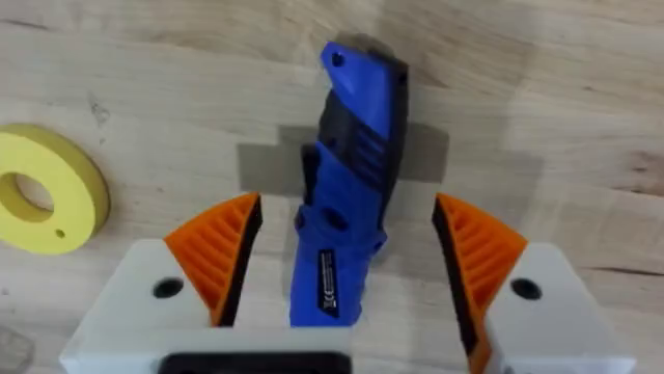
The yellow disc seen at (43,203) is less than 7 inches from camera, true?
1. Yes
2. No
2
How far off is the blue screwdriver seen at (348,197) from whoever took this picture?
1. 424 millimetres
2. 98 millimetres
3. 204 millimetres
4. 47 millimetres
3
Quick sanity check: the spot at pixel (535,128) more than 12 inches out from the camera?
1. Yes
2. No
2
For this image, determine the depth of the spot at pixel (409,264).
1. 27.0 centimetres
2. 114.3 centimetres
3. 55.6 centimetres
1
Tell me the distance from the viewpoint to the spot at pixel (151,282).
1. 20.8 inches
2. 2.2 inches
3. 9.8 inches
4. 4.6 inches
4
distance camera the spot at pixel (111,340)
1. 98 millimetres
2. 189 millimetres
1
